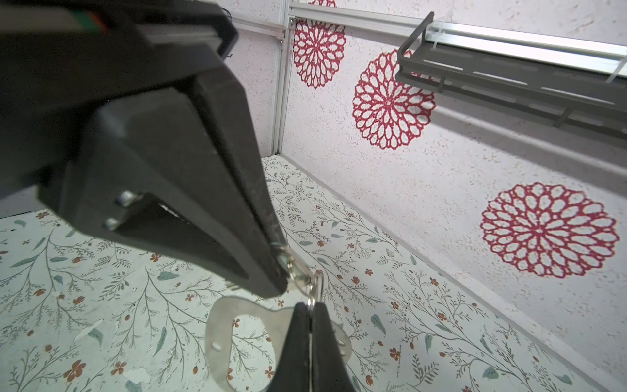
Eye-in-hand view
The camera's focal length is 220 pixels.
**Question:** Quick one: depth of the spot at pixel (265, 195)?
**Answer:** Around 0.086 meters

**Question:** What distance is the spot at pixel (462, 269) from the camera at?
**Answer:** Around 0.510 meters

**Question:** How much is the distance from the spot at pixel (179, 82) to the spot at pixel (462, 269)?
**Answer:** Around 0.627 meters

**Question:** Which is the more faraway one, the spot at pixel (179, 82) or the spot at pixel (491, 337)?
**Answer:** The spot at pixel (491, 337)

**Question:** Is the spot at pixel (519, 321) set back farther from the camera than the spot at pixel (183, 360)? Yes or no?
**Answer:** Yes

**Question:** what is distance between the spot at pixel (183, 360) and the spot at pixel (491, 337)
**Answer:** Around 0.510 meters

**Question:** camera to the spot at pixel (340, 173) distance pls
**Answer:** Around 0.689 meters

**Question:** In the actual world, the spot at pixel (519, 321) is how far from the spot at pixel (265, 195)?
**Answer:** Around 0.607 meters

